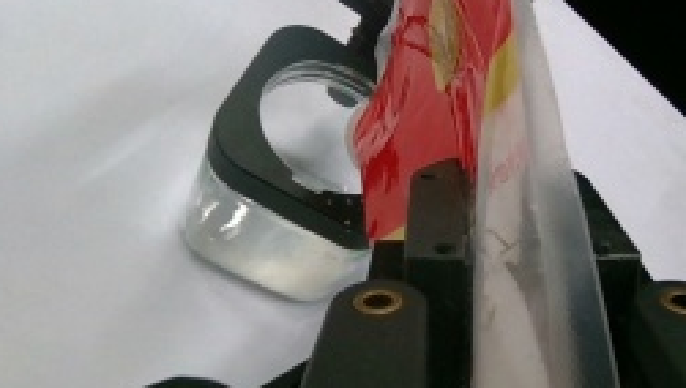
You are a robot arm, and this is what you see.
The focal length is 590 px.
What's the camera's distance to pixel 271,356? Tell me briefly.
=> Looks like 253 millimetres.
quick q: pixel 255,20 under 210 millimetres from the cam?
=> nope
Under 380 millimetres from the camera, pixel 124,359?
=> yep
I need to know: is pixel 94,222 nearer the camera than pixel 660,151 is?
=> yep
